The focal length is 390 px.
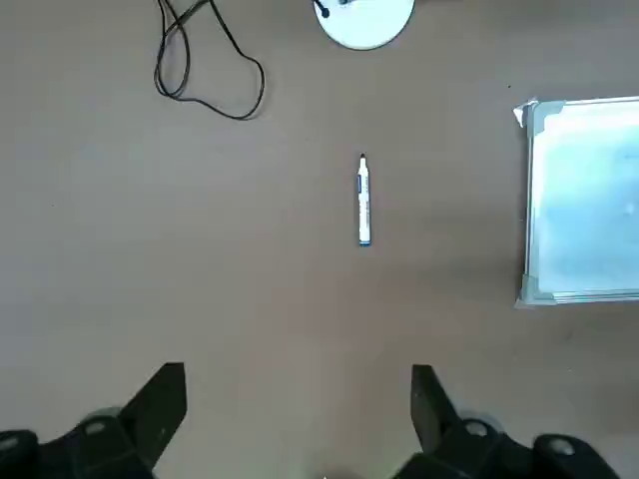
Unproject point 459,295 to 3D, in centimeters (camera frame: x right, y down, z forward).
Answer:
(21.4, 7.9, 59.7)

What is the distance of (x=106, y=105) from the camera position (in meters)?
0.58

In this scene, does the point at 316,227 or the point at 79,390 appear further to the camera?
the point at 79,390

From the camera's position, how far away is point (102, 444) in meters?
0.09

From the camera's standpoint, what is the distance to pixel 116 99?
0.58 meters

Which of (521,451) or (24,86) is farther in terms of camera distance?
(24,86)

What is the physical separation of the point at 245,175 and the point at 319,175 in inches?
4.41

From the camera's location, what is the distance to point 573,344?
1.968 ft

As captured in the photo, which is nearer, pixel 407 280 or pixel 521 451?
pixel 521 451

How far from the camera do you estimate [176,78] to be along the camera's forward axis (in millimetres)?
569

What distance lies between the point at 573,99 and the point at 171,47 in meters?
0.58

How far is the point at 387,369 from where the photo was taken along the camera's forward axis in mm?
622

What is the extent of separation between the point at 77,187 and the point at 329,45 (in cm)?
44.4

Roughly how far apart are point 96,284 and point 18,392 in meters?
0.25

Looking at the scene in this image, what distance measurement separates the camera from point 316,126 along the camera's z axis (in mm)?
570

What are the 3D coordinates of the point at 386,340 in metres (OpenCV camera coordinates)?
(0.104, 0.152, 0.614)

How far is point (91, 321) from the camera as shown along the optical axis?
639 millimetres

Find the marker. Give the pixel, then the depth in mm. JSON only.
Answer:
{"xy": [363, 202], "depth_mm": 576}
